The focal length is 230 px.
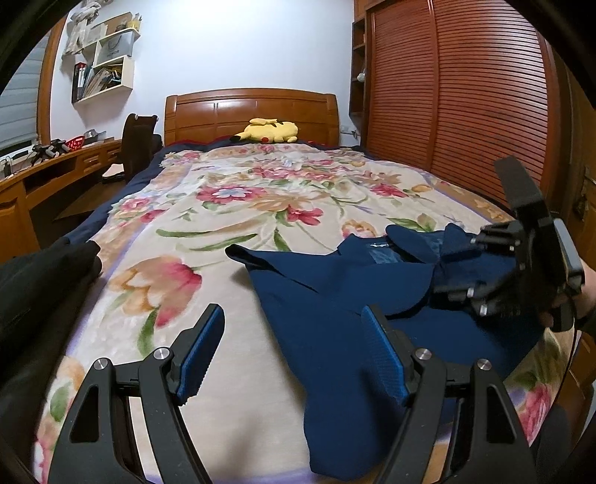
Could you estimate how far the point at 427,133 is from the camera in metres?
0.968

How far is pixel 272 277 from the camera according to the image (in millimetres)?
281

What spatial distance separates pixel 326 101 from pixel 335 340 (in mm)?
1963

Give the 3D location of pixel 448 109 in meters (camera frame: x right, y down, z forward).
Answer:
(0.767, -0.694, 0.775)

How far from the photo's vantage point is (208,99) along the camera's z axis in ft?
4.552

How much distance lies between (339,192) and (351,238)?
319 millimetres

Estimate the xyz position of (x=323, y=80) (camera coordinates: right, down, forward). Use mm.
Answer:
(264, -1457, 1566)

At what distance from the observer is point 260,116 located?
5.044 ft

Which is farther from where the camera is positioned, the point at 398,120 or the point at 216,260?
the point at 398,120

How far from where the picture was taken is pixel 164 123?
1355mm

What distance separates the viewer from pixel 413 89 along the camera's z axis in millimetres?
949

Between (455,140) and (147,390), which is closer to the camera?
(147,390)

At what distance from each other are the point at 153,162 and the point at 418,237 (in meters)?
1.404

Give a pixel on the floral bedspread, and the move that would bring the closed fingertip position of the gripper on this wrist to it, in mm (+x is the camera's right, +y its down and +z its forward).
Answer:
(209, 238), offset (-148, -55, 261)

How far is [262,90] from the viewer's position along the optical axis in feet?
4.843

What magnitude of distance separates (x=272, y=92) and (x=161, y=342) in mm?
1867

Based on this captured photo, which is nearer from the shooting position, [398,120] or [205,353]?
[205,353]

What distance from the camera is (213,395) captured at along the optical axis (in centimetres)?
15.7
